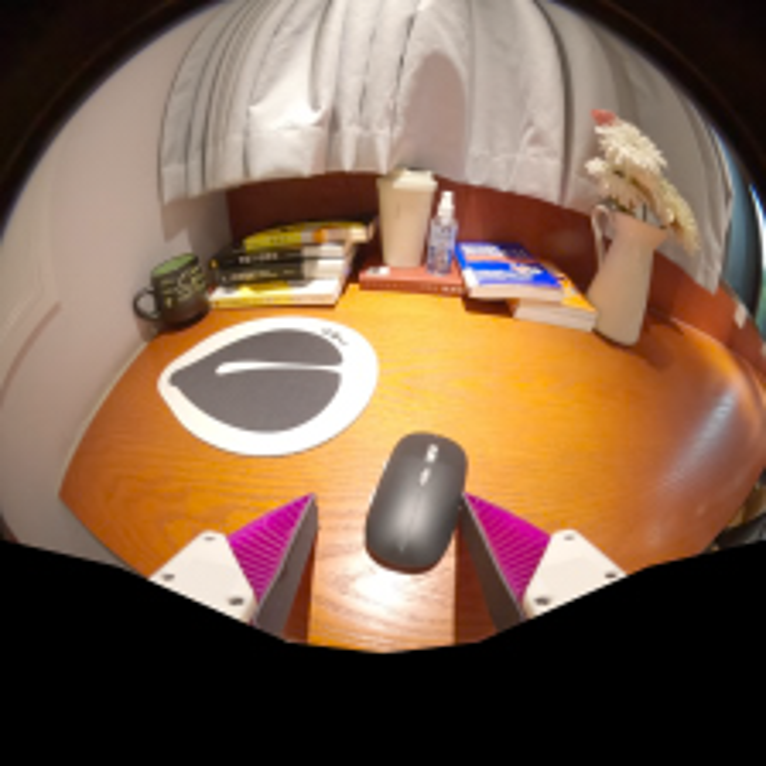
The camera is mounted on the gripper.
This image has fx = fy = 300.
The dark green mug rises 9.9 centimeters from the table.
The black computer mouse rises 4.7 centimeters from the table.
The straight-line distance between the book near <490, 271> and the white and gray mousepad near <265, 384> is 35.2 centimeters.
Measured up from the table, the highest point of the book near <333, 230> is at 9.6 centimeters.
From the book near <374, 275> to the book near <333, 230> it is 9.6 centimeters.
